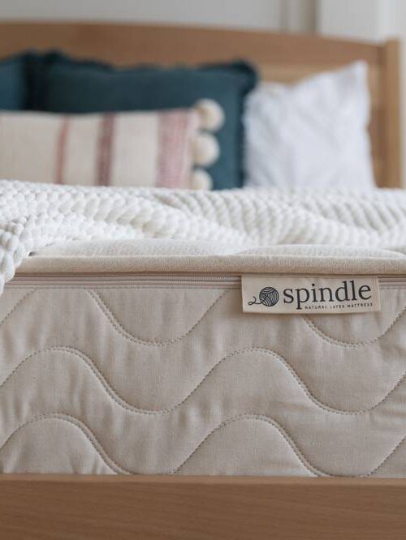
Query: Quick check: how far is the white pillow near column 311, row 133 from the teal pillow near column 152, row 96?
Result: I get 0.35m.
